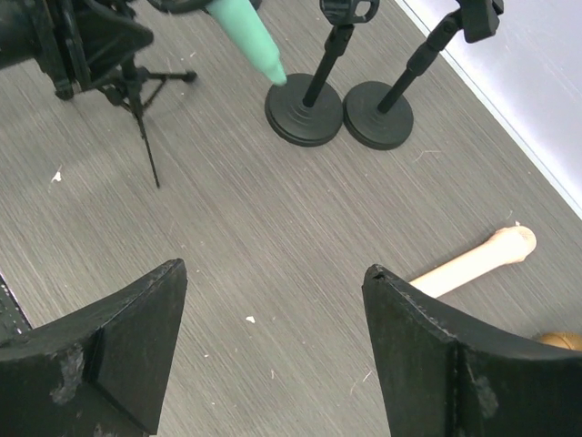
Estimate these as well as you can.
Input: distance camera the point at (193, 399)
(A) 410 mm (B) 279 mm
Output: (A)
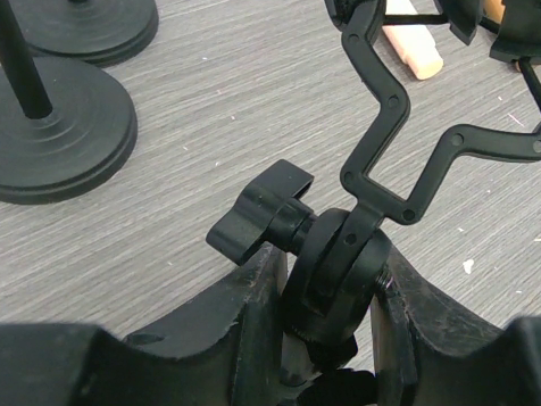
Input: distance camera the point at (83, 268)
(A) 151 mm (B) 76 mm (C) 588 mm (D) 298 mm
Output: (D)
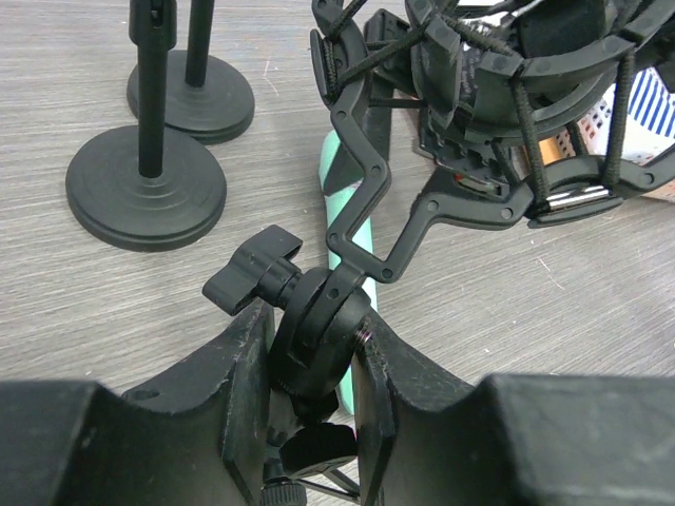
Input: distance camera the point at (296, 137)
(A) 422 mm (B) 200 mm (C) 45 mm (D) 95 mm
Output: (A)
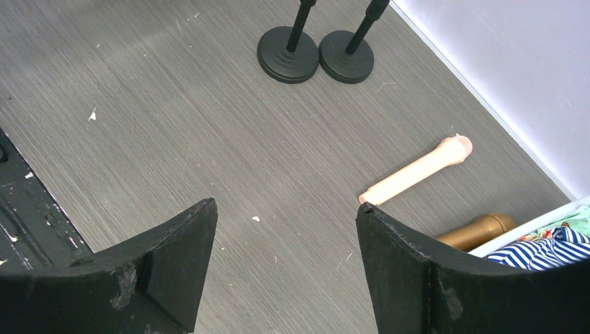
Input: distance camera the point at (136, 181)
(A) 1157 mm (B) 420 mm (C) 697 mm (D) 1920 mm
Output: (B)
